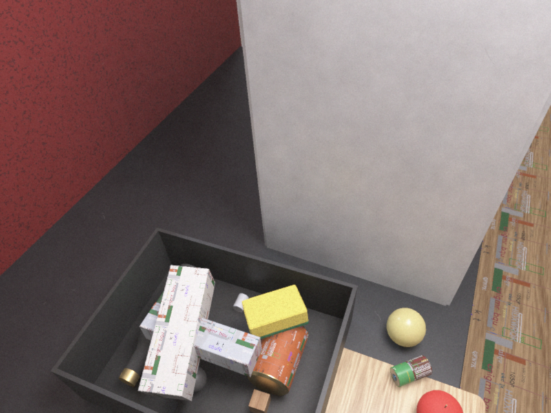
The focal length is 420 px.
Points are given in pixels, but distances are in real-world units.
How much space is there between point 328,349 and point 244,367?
182 millimetres

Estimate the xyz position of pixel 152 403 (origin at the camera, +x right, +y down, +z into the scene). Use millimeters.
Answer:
(-208, 334, 703)

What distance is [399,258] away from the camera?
761 mm

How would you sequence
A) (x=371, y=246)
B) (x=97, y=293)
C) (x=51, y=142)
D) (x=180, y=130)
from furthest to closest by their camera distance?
1. (x=180, y=130)
2. (x=51, y=142)
3. (x=97, y=293)
4. (x=371, y=246)

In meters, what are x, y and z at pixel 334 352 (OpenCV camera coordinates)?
(0.089, 0.221, 0.627)

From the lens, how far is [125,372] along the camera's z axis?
697 mm

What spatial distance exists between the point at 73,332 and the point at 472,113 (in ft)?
2.576

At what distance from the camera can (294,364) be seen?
682mm

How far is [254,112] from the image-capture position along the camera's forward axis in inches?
26.00

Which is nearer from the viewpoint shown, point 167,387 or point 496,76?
point 496,76

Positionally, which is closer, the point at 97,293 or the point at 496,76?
the point at 496,76

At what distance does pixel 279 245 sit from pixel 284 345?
25.4 cm

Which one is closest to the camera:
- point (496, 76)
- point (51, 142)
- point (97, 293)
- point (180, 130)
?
point (496, 76)

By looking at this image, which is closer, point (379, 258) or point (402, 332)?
point (402, 332)

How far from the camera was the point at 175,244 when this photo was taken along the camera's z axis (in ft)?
2.699

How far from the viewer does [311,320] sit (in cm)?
79.2

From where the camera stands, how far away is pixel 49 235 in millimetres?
978

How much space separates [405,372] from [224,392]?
1.001 feet

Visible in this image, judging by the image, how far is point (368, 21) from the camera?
48.8cm

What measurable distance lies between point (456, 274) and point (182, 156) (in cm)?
75.8

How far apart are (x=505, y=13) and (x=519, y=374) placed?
129.4 centimetres

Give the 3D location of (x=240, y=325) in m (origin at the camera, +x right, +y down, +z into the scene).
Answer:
(-0.068, 0.228, 0.792)

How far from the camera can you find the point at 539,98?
470 millimetres
